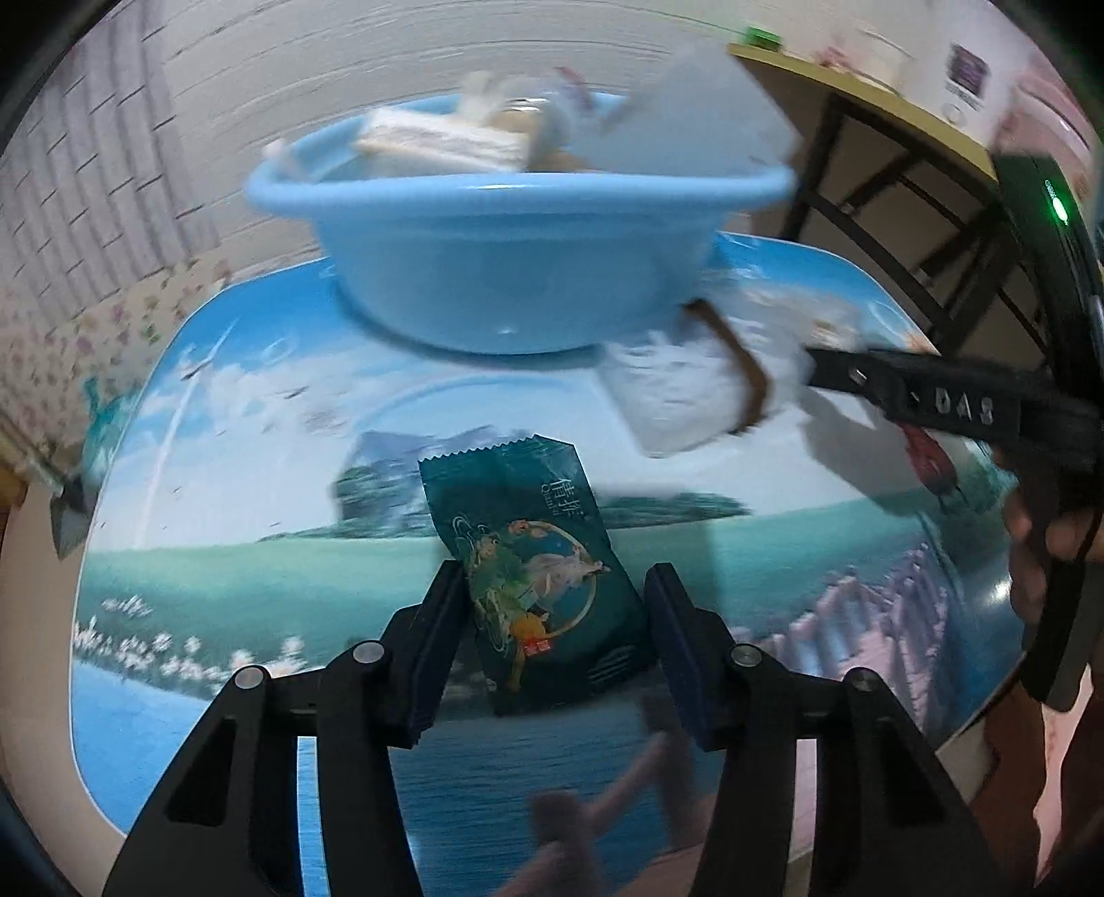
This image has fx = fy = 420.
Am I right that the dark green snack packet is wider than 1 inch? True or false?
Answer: True.
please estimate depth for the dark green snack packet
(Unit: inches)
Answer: About 4.3 inches.
